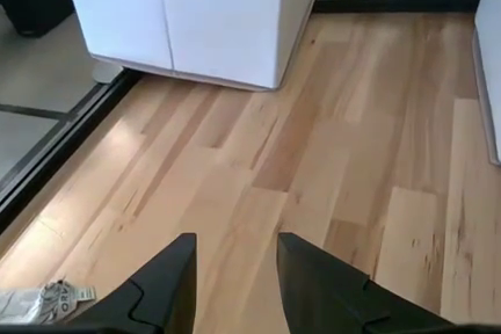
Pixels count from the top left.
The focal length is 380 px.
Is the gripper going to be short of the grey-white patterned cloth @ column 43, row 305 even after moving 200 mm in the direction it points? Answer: no
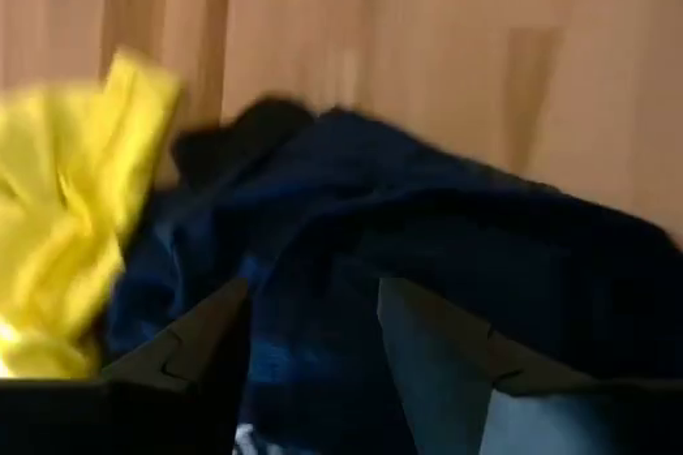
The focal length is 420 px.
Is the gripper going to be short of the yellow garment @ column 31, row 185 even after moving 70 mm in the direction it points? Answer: yes
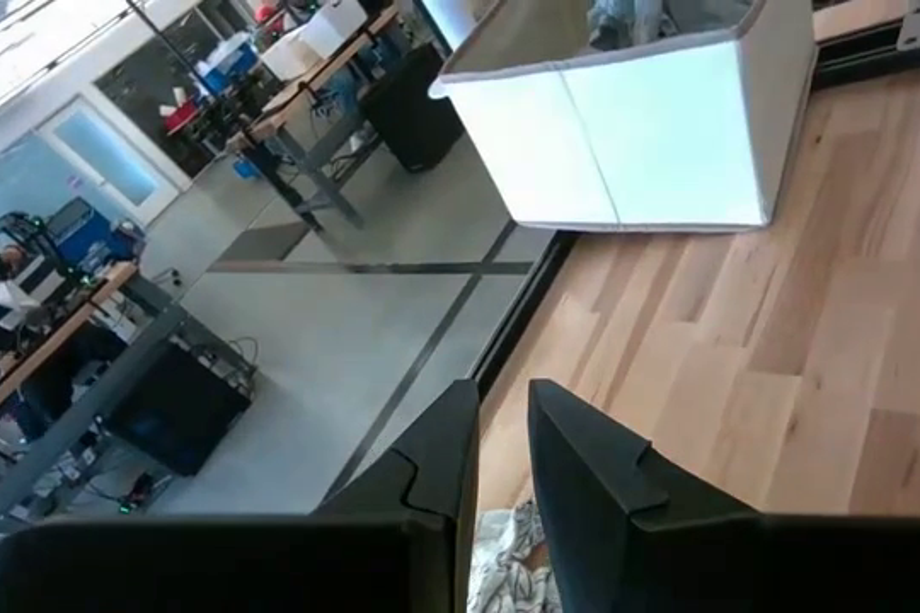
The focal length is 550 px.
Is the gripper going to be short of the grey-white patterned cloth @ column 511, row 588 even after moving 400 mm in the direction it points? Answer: no
